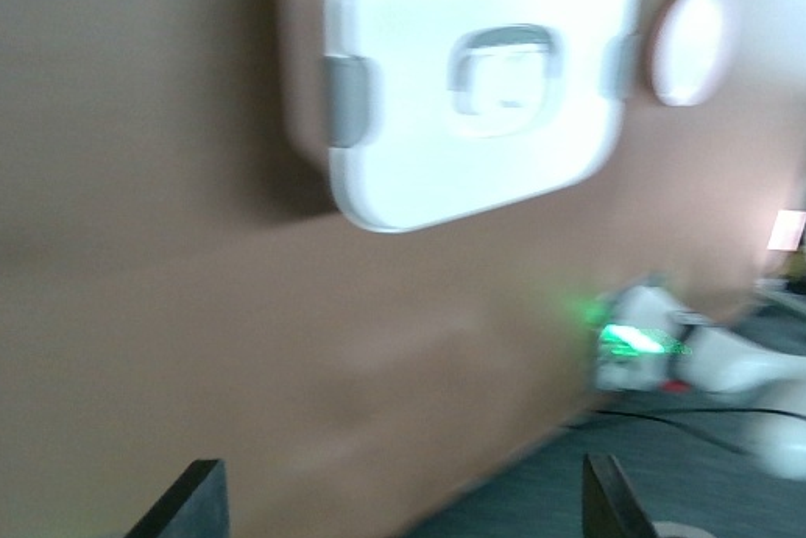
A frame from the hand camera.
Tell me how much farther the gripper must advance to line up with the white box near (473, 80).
14.2 in.
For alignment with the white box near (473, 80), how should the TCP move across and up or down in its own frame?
1.3 in to the right / 6.6 in up.
